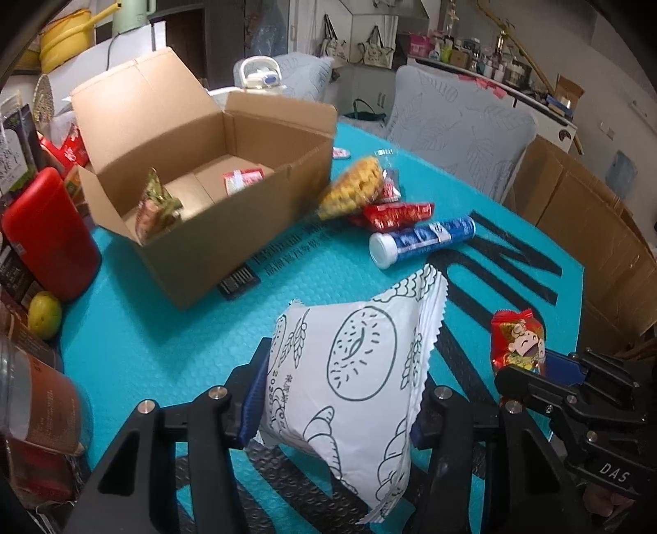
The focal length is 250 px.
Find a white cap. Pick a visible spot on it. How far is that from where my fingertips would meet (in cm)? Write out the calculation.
Where the fingertips would meet: at (326, 343), depth ≈ 13.1 cm
White cap: at (384, 250), depth ≈ 22.9 cm
Ahead = object depth - fingertip depth = 22.9 - 13.1 = 9.8 cm
Right of the fingertips ≈ 5.4 cm
Down from the fingertips ≈ -6.0 cm
Total distance = √(ahead² + right² + down²) = √(9.8² + 5.4² + (-6.0)²) = 12.7 cm
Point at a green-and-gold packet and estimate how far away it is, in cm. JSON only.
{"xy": [158, 206], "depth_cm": 20.2}
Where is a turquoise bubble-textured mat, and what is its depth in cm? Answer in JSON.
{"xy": [164, 349], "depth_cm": 17.9}
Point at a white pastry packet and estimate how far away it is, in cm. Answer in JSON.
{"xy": [349, 390], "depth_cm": 6.7}
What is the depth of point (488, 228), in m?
0.31
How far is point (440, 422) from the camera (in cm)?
6.3
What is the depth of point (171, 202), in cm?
20.0
